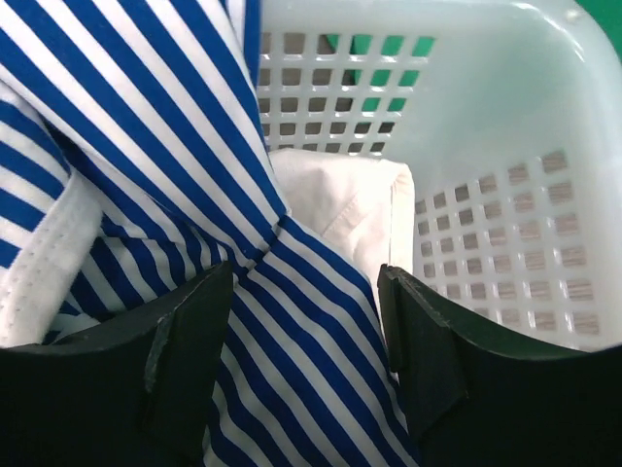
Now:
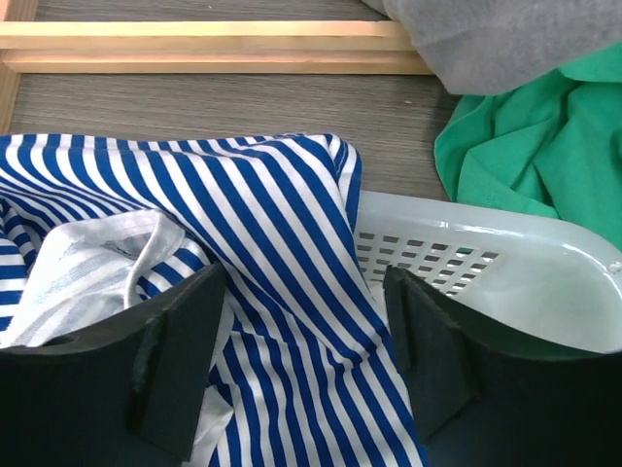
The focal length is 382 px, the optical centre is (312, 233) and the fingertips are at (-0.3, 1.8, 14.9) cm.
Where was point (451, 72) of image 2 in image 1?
out of view
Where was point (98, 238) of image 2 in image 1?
out of view
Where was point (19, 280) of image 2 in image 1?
out of view
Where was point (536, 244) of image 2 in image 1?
[480, 10]
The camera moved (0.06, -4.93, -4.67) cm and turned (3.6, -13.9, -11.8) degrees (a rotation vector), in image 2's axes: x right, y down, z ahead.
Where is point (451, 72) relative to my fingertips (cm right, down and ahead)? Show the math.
In image 1: out of view, so can't triangulate
Estimated depth ≈ 17.1 cm
Right of the camera = (x - centre x) * depth / focal length = (451 - 312) * 17.1 / 382 = 6.2 cm
Down from the camera = (y - centre y) * depth / focal length = (72 - 233) * 17.1 / 382 = -7.2 cm
From the fingertips = (right, down, depth) - fingertips = (6.2, -7.2, 17.1) - (-0.3, 1.8, 14.9) = (6.5, -9.0, 2.2) cm
Between the fingers? no
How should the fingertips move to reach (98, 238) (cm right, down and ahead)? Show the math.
In image 1: out of view, so can't triangulate
Estimated depth ≈ 14.3 cm
Right of the camera = (x - centre x) * depth / focal length = (98 - 312) * 14.3 / 382 = -8.0 cm
Down from the camera = (y - centre y) * depth / focal length = (238 - 233) * 14.3 / 382 = 0.2 cm
From the fingertips = (right, down, depth) - fingertips = (-8.0, 0.2, 14.3) - (-0.3, 1.8, 14.9) = (-7.7, -1.6, -0.6) cm
Between the fingers? no
